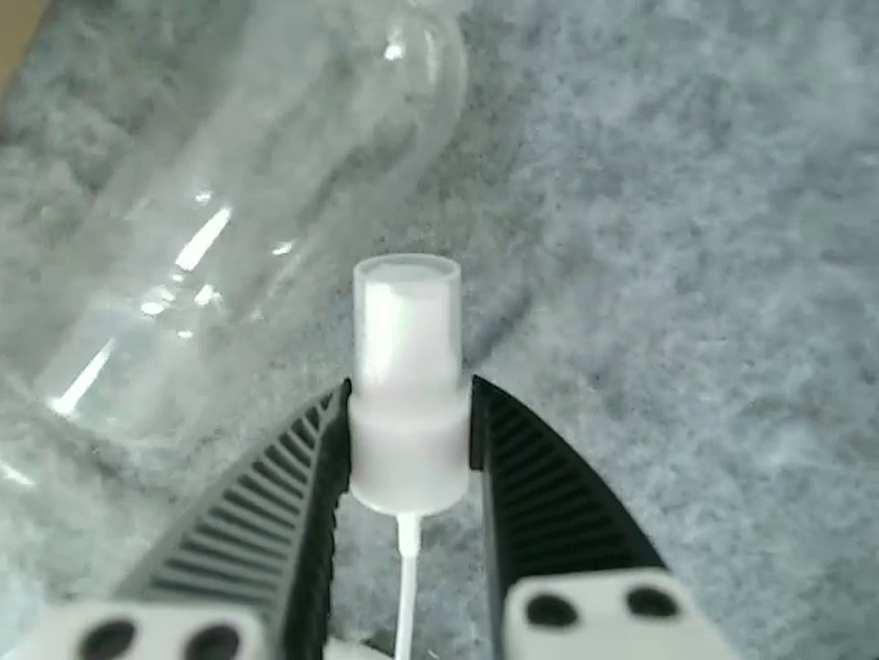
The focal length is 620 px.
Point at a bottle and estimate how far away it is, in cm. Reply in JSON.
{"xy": [245, 206], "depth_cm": 15.0}
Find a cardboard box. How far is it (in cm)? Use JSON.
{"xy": [14, 26], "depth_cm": 11.8}
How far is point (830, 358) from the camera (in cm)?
16.1
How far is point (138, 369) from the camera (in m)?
0.165
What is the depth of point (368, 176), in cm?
14.8
